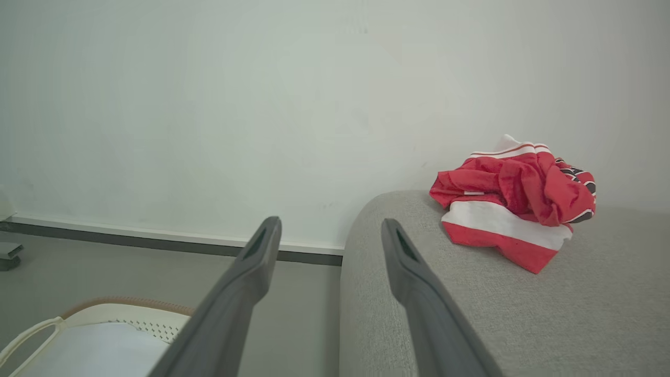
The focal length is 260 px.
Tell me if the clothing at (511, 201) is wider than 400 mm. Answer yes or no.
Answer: no
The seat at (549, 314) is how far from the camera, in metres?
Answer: 0.235
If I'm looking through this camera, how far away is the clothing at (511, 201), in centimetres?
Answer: 30.0
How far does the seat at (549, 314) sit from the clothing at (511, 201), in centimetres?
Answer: 12.8
